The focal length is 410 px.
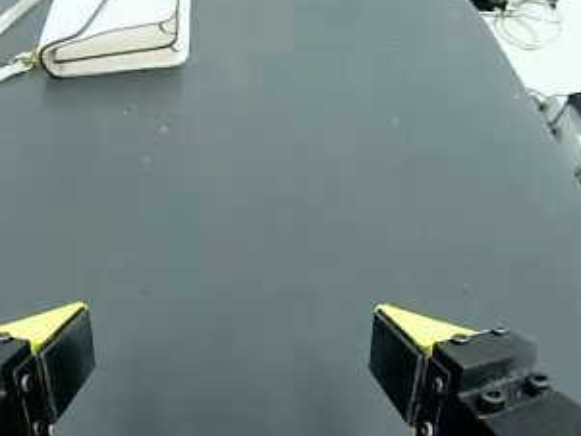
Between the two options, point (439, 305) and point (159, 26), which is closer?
point (439, 305)

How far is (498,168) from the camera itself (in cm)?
30.1

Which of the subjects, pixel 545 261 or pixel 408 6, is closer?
pixel 545 261

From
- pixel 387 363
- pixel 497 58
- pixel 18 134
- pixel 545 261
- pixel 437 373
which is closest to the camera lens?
pixel 437 373

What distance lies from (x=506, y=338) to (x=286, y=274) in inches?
7.20

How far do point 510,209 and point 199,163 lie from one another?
0.240 metres

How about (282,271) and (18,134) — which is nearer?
(282,271)

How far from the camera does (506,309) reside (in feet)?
0.824

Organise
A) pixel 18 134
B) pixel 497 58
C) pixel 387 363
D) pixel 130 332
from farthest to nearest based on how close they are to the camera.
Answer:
pixel 497 58
pixel 18 134
pixel 130 332
pixel 387 363

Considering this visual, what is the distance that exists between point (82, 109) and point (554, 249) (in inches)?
15.99

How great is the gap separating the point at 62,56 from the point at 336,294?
29.5 cm

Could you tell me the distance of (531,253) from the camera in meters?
0.270

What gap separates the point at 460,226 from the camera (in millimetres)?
277

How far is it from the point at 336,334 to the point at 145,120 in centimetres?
21.5

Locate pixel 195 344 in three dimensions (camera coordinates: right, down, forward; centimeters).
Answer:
(-5.5, 7.7, 23.3)

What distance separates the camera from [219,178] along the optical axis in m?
0.284

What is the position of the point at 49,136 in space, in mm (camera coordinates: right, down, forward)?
(-201, -66, 294)

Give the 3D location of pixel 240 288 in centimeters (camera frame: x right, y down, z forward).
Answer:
(-3.0, 4.4, 25.0)

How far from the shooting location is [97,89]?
31.7cm

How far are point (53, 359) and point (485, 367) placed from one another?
0.097 meters

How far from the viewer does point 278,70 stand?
13.10 inches

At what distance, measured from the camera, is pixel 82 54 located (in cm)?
29.7

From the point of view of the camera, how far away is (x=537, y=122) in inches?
12.85
